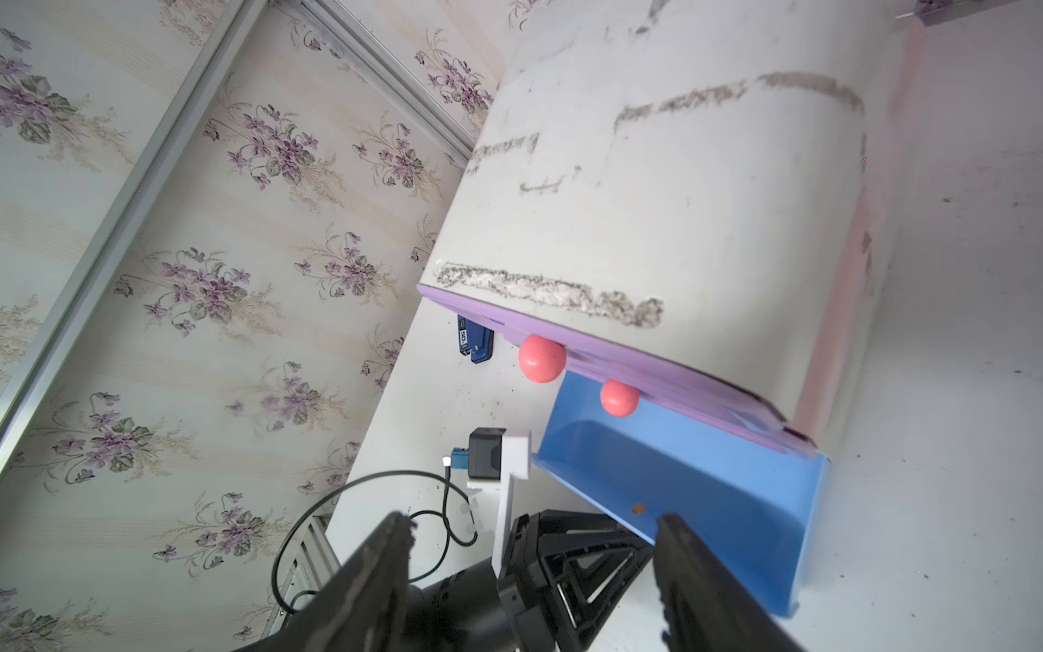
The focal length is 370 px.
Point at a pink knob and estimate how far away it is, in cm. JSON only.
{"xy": [541, 354], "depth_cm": 17.2}
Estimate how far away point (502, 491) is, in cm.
26.1
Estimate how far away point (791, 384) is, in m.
0.102
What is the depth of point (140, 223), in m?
0.460
